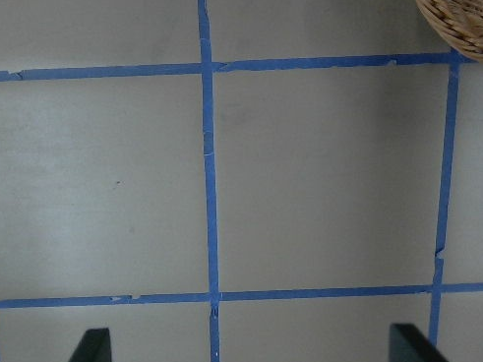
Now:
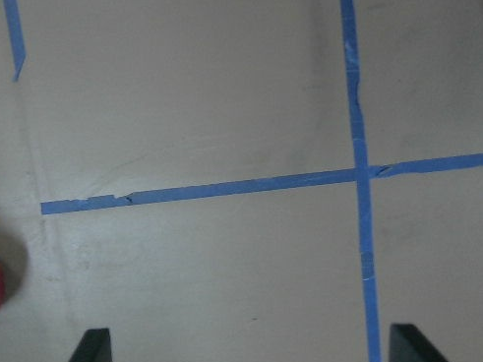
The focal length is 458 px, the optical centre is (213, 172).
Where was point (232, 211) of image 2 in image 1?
[103, 90]
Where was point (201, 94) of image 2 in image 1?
out of view
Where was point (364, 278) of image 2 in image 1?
[205, 154]
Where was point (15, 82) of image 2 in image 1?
out of view
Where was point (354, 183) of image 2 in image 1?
[200, 75]
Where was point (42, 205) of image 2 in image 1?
out of view
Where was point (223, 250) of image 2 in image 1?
[95, 123]
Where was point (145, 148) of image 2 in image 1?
[34, 32]
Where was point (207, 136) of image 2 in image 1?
[84, 26]
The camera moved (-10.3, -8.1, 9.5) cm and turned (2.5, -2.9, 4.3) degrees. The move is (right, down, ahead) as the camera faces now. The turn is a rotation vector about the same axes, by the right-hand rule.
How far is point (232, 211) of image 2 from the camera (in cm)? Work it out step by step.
Same point in image 1: (103, 90)
Lens distortion: small
Without the rotation = (103, 90) rotated by (-2.5, 2.9, -4.3) degrees = (123, 119)
Parallax in x = 123 - 232 = -109 px
Pixels from centre = 123 - 213 = -90 px
Depth = (focal length × move right - pixels from centre × move ahead) / parallax = (458 × (-10.3) - (-90) × 9.5) / (-109) = (-4717.4 - (-855)) / (-109) = -3862.4 / (-109) = 35.4 cm
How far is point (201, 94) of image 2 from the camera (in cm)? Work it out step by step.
Same point in image 1: out of view, so can't triangulate
Depth by eye ≈ 33.8 cm
